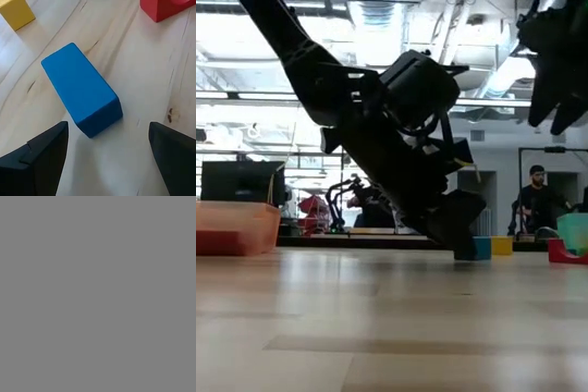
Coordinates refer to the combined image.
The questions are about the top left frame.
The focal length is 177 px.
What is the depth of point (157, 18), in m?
0.158
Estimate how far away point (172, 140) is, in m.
0.079
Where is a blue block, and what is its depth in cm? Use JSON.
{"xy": [82, 89], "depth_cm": 10.9}
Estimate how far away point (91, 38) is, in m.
0.171
